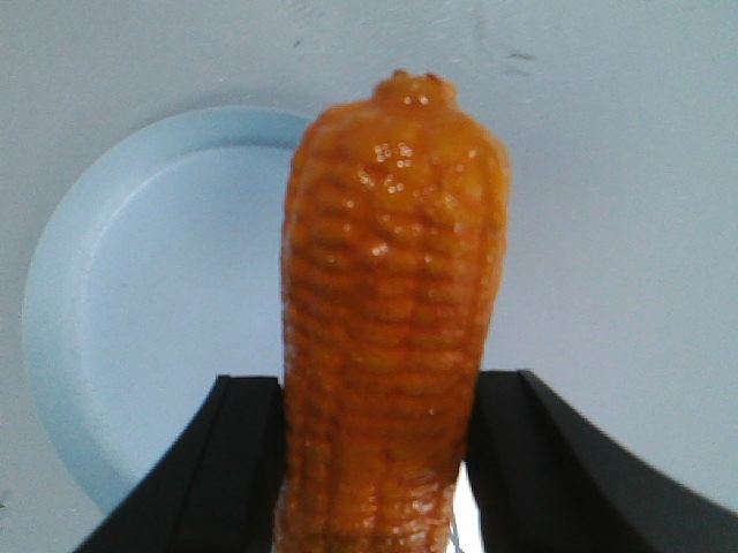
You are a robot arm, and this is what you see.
**Question:** Between pixel column 634, row 75 and pixel column 472, row 417, which is at greater depth?
A: pixel column 634, row 75
B: pixel column 472, row 417
**Answer:** A: pixel column 634, row 75

**Question:** If you stretched a string from pixel column 225, row 40 straight to pixel column 565, row 115, how long would it be?
A: 76 mm
B: 141 mm
**Answer:** B: 141 mm

**Question:** Work out how far pixel column 66, row 263 is from the camera's viewpoint.
A: 166 mm
B: 237 mm
**Answer:** B: 237 mm

**Question:** How far does pixel column 195, row 333 lie from the point of view of this shot?
A: 147 mm
B: 56 mm
C: 238 mm
D: 90 mm
**Answer:** C: 238 mm

